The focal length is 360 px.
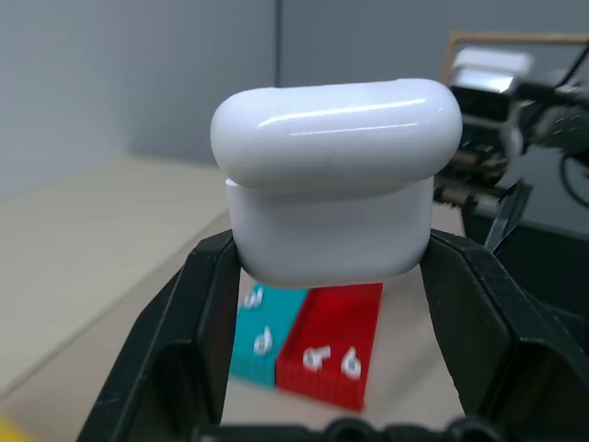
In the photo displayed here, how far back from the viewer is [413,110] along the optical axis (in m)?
0.070

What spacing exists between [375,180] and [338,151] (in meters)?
0.011

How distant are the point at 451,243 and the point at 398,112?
33 mm

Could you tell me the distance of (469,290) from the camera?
2.72 inches

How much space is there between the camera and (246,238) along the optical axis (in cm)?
8.7

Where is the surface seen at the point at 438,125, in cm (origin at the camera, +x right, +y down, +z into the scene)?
(2.8, -1.9, 7.0)

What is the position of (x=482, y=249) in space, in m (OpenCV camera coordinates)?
(0.041, 0.006, 0.078)

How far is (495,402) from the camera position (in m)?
0.063

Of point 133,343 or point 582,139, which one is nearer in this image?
point 133,343

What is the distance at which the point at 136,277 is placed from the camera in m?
0.420

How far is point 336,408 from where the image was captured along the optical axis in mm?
275

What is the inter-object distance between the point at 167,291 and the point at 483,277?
0.060m

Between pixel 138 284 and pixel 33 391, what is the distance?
0.481 feet

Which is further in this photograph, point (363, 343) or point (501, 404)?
point (363, 343)

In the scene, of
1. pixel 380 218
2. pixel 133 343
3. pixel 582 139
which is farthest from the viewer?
pixel 582 139

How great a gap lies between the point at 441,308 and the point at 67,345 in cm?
35.3

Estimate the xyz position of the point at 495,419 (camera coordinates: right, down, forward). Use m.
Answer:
(0.037, 0.036, 0.065)

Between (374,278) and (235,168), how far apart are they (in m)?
0.045

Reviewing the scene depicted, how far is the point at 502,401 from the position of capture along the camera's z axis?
2.48 inches

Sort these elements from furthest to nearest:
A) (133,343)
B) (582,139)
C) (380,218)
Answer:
1. (582,139)
2. (380,218)
3. (133,343)

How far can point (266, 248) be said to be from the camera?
8.7 centimetres

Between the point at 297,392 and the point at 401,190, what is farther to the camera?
the point at 297,392

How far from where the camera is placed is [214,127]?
0.244ft
